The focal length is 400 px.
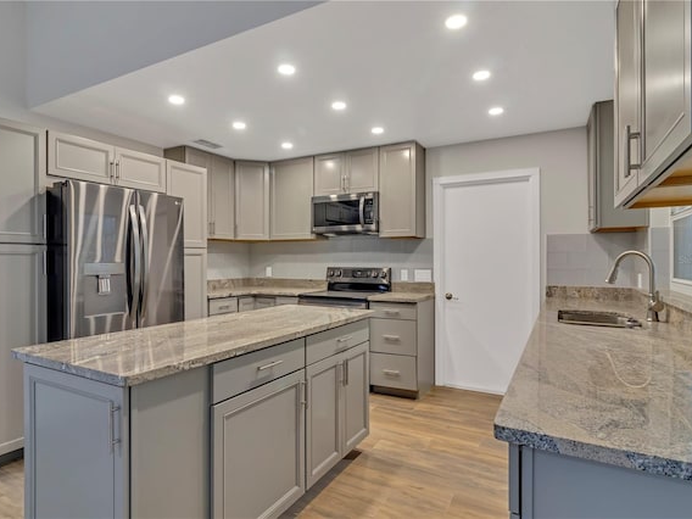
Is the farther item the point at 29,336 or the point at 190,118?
the point at 190,118

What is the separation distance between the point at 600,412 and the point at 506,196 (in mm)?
3252

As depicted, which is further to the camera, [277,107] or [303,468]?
[277,107]

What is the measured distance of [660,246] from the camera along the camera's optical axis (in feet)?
8.16

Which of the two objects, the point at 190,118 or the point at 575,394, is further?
the point at 190,118

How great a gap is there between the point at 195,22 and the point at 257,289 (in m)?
3.08

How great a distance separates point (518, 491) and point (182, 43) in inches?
101

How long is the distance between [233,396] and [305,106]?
2216mm

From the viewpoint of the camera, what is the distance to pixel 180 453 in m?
1.39

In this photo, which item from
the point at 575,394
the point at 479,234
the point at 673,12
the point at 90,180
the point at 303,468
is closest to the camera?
the point at 673,12

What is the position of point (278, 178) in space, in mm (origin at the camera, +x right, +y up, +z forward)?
(-794, 949, 4679)

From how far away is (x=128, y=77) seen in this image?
2514 mm

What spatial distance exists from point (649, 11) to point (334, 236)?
3.70m

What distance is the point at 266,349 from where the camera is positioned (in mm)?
1755

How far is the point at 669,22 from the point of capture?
860mm

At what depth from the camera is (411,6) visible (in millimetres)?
1839

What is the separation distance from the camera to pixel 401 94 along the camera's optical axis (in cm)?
279

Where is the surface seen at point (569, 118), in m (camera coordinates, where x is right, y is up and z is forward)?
(1.80, 1.13, 3.30)

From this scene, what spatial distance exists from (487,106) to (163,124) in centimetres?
263

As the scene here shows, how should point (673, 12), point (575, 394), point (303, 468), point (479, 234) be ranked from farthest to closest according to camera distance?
point (479, 234), point (303, 468), point (575, 394), point (673, 12)

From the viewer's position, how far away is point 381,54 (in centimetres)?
225

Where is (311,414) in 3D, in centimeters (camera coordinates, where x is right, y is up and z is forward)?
(-18, -80, 206)

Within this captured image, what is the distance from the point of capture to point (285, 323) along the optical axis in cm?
214
